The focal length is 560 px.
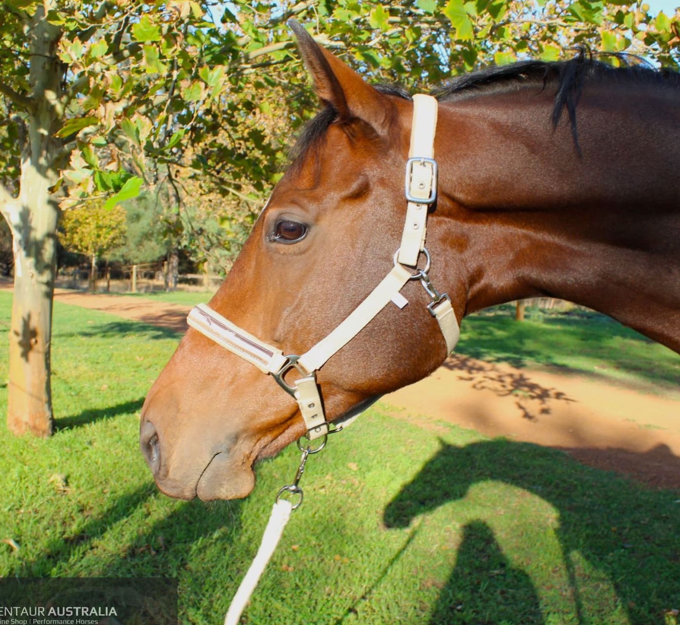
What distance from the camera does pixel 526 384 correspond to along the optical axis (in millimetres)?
10237

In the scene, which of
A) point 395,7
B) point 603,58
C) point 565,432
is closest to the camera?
point 603,58

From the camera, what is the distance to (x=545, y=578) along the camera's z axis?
12.5 ft

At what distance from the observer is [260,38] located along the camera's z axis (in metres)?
4.12

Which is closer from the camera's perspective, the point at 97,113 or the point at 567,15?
the point at 97,113

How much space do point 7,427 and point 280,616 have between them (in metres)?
3.91

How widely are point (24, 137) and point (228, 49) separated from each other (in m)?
2.75

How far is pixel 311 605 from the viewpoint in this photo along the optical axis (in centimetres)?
339

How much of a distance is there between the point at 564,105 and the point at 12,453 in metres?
5.36

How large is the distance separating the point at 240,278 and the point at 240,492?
24.8 inches

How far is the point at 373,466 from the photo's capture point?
567cm

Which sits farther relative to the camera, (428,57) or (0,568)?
(428,57)

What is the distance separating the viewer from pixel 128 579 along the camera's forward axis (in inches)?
136

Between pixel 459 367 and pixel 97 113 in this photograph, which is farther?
pixel 459 367

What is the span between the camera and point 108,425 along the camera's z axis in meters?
6.27

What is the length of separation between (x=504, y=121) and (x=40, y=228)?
194 inches

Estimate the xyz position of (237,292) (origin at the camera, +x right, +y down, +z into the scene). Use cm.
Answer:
(-31, -6, 168)

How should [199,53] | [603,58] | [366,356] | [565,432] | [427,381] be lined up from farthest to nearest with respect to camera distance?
[427,381] → [565,432] → [199,53] → [603,58] → [366,356]

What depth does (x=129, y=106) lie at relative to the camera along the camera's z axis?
3686 millimetres

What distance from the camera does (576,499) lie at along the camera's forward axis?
5.14 m

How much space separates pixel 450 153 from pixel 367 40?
11.8 feet

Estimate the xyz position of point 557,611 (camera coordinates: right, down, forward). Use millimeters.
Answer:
(1323, 1821, 3454)

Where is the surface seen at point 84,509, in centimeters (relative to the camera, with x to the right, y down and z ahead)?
(-194, 150, 428)
